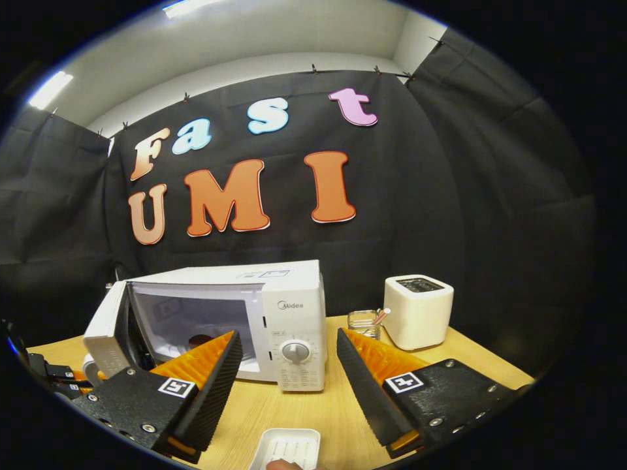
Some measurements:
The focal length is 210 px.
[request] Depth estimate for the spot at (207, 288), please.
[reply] The camera is separated from the spot at (207, 288) by 28.7cm.
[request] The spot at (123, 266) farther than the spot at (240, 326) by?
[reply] The extra depth of the spot at (123, 266) over the spot at (240, 326) is 18.7cm.
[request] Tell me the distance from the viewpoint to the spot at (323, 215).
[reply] The distance between the camera and the spot at (323, 215) comes out to 70.2cm.
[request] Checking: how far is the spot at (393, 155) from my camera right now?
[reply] The scene depth at the spot at (393, 155) is 70.6cm.
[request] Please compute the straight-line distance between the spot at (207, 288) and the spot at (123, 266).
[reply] distance from the spot at (207, 288) to the spot at (123, 266) is roughly 87.6cm
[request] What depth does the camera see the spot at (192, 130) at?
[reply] The depth of the spot at (192, 130) is 71.8cm.
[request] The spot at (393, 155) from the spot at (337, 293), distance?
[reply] Taking depth into account, the spot at (393, 155) and the spot at (337, 293) are 61.8cm apart.
